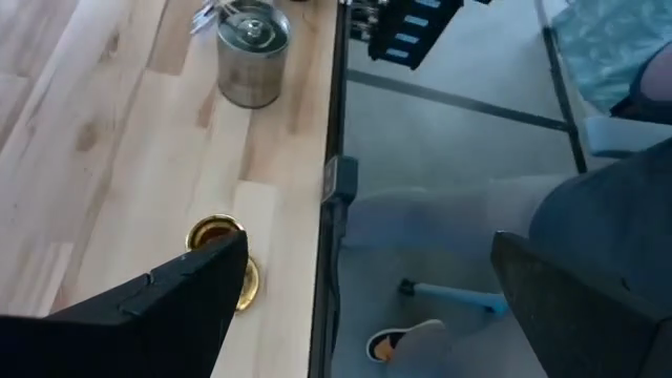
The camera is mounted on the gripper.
From where the camera sits, does the spot at [181, 277] lie nearer than the spot at [530, 43]? Reply YES or NO. YES
From where the camera sits, does the spot at [308, 129] lie nearer than the spot at [460, 116]? Reply YES or NO. YES
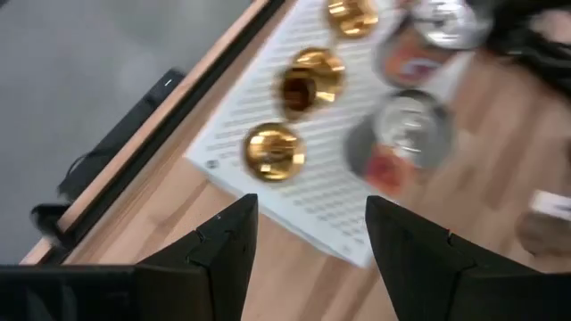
From where the camera sits, does the spot at [228, 113] lie nearer than the spot at [11, 129]? Reply YES or NO. YES
From where the camera sits, does the spot at [210, 168] lie nearer than the spot at [67, 251]? Reply YES or NO. YES
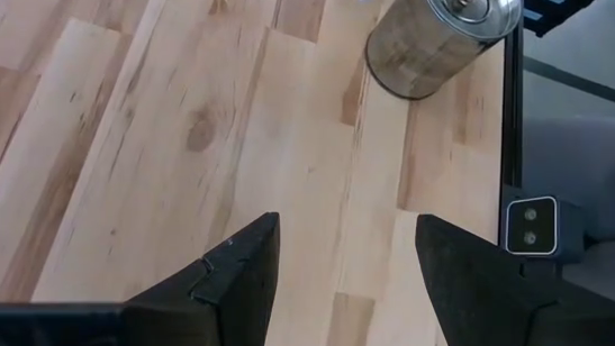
From where the camera sits, does the spot at [376, 87] lie nearer than the spot at [416, 331]? Reply YES or NO. NO
